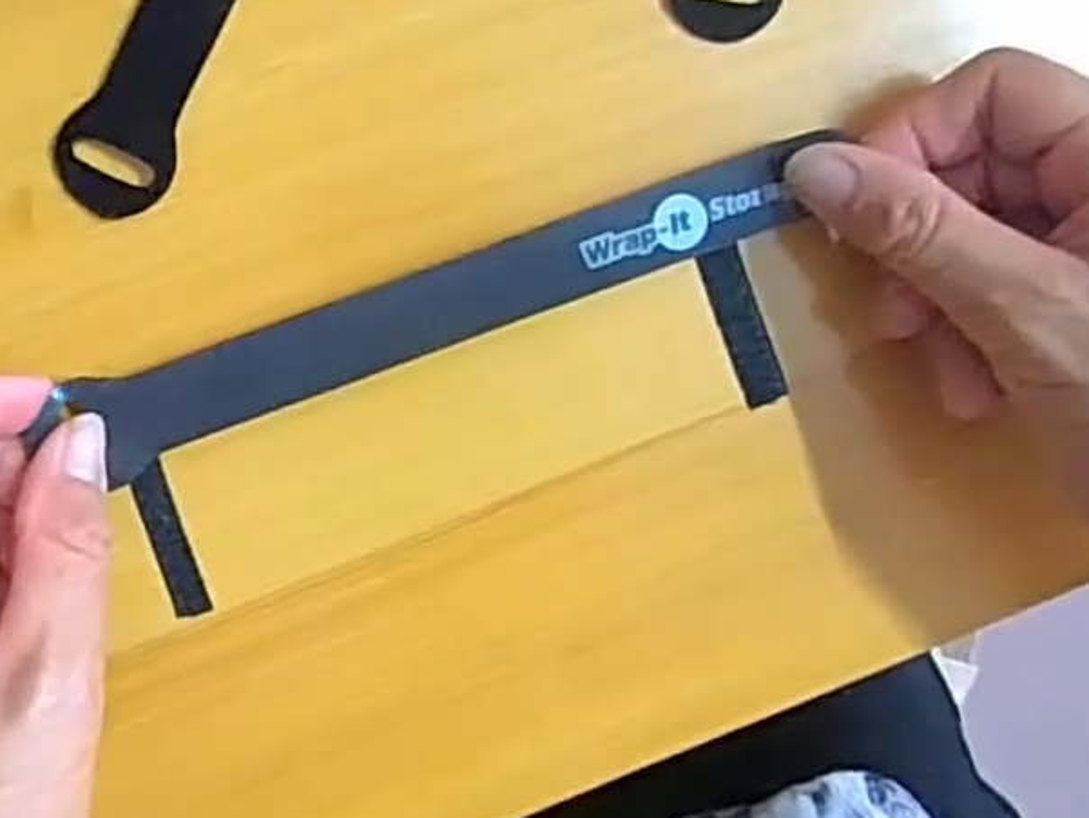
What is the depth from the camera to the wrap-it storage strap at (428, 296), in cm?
27.4
